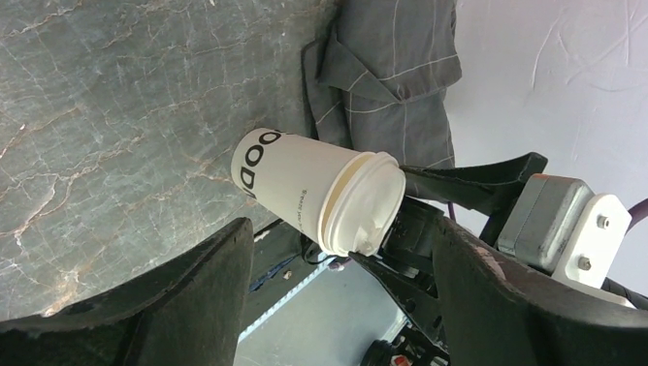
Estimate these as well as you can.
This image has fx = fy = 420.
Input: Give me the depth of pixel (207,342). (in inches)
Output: ~4.0 in.
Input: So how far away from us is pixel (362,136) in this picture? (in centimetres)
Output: ~45.6 cm.
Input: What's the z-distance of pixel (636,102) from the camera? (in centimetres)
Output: ~57.3 cm.
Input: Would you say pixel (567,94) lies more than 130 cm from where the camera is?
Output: No.
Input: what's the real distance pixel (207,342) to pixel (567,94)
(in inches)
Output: ~27.0 in.
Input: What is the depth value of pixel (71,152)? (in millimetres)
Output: ~257 mm.
